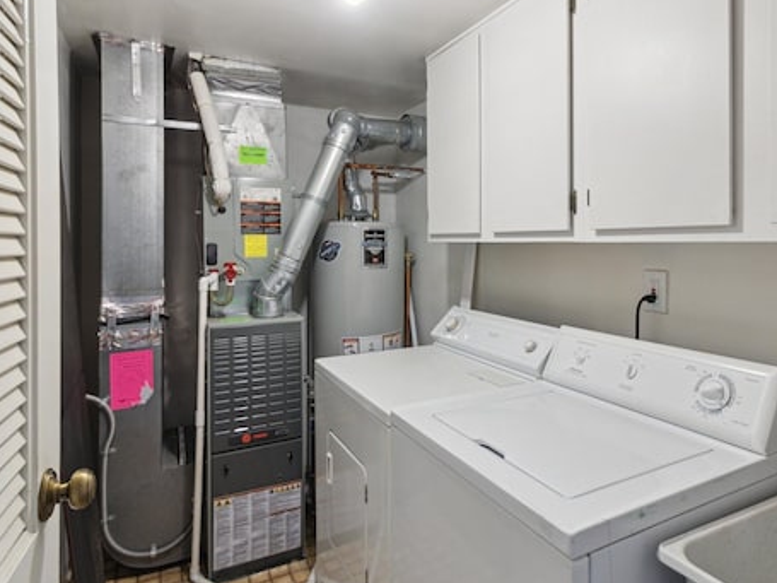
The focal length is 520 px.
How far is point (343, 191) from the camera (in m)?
2.852
